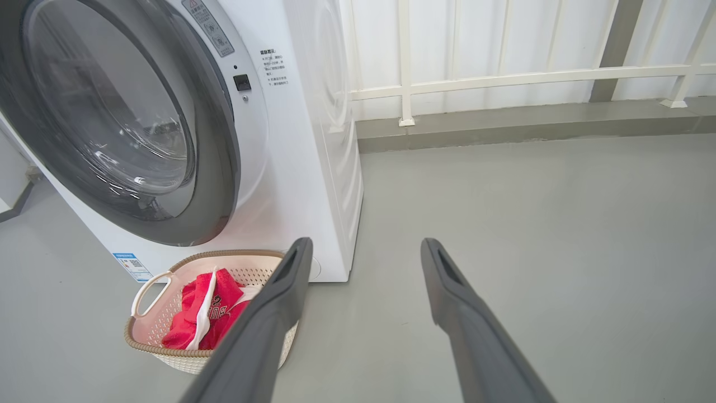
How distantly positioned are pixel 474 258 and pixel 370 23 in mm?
1105

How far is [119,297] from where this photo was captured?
0.771 metres

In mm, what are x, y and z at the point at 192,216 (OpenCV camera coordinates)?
(-298, -14, 500)

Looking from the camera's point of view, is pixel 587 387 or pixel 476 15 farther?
pixel 476 15

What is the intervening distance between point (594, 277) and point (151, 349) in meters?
0.909

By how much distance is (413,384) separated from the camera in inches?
19.45

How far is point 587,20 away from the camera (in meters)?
1.107

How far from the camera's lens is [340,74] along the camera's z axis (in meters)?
0.674

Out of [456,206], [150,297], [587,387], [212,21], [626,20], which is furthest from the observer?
[626,20]

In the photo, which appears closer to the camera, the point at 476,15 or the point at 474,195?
the point at 474,195

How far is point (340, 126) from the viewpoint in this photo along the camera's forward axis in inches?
25.81

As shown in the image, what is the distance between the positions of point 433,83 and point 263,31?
109.1 centimetres

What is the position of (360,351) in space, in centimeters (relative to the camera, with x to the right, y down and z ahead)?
(1.0, 25.8, 55.7)

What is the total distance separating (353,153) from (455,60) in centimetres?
81.4

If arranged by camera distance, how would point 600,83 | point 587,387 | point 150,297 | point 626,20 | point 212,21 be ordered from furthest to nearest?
1. point 600,83
2. point 626,20
3. point 150,297
4. point 587,387
5. point 212,21

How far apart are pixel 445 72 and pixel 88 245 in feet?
5.470

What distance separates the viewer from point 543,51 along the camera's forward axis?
117.4 centimetres

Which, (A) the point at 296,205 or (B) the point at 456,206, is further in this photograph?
(B) the point at 456,206

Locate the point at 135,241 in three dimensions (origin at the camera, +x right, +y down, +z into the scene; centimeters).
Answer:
(-53.0, 4.2, 65.6)

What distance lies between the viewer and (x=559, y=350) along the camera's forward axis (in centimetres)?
50.4

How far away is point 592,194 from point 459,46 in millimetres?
842

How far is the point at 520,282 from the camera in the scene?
0.636 m

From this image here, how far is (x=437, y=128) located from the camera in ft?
4.174
